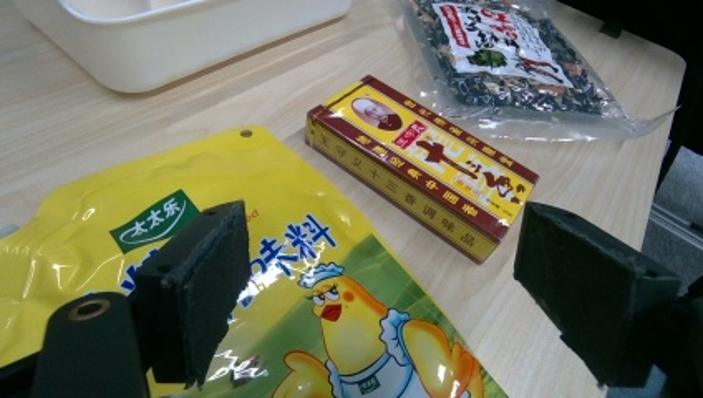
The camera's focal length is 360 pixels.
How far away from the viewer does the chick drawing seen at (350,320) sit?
Roughly 13.1 centimeters from the viewpoint.
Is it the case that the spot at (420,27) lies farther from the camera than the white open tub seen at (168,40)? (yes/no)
Yes
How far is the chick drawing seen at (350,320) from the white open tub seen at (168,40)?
It's about 18.1 centimeters.
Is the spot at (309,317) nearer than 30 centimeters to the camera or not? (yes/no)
Yes
